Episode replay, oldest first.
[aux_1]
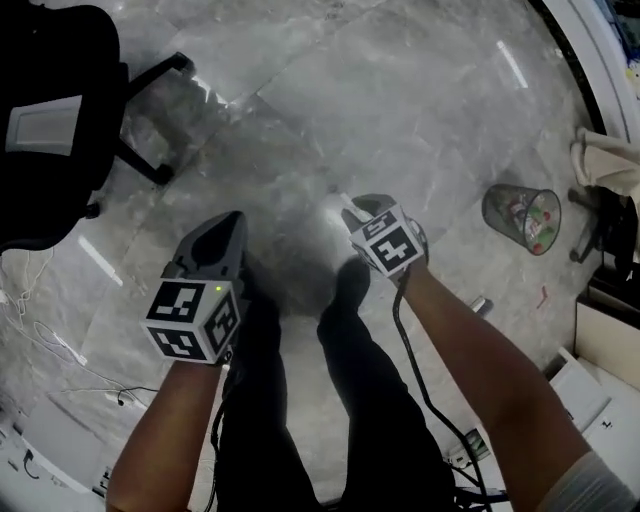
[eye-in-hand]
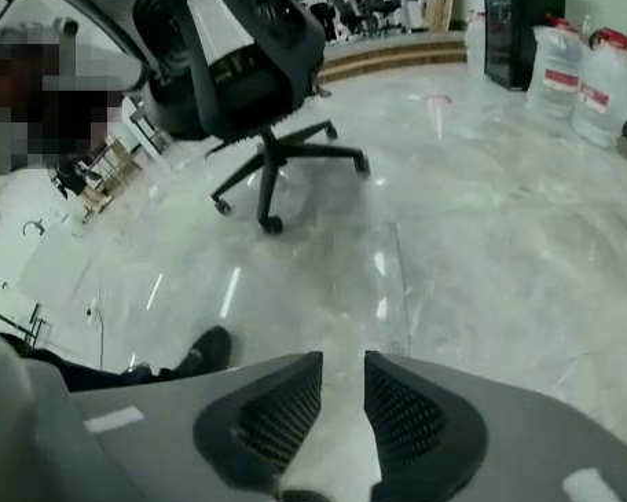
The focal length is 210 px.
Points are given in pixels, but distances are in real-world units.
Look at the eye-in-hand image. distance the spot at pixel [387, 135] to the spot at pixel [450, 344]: 87.3 cm.
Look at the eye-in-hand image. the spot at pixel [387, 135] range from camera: 83.1 cm.
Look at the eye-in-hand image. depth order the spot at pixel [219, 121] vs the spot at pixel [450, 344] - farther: The spot at pixel [219, 121].
